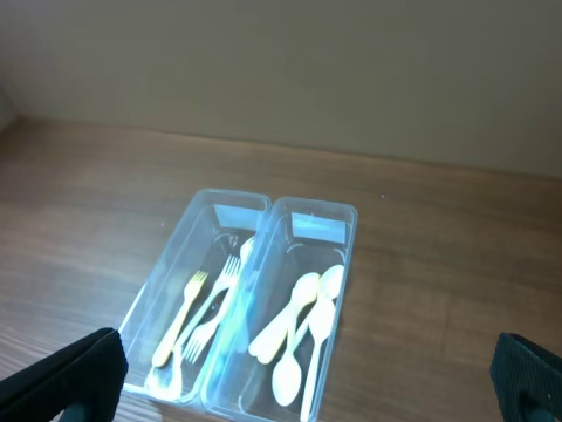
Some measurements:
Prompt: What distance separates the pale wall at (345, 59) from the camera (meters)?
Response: around 0.639 metres

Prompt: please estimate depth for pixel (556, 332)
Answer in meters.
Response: around 0.499 metres

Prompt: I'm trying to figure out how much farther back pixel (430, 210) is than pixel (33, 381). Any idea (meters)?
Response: around 0.597 metres

